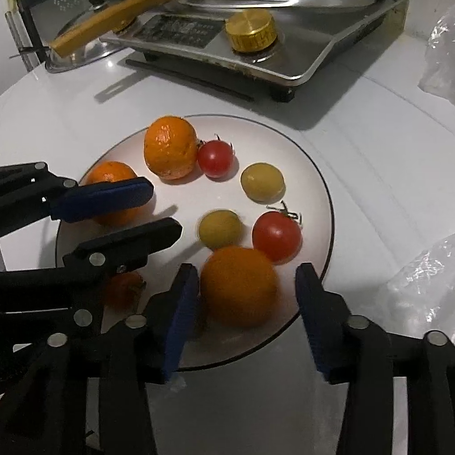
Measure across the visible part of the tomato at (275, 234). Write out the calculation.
True size ≈ 2.9 cm
Opposite edges: (257, 219), (298, 253)
Size in the image = sqrt((298 - 257)^2 + (253 - 219)^2) = 53 px
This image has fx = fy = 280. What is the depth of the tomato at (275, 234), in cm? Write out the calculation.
Distance = focal length * true size / size in the image = 280 * 2.9 / 53 = 15.3 cm
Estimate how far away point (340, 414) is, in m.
0.106
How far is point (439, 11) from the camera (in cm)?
32.6
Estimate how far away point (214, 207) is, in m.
0.184
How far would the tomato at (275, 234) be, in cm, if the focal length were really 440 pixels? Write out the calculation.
Distance = focal length * true size / size in the image = 440 * 2.9 / 53 = 24.1 cm
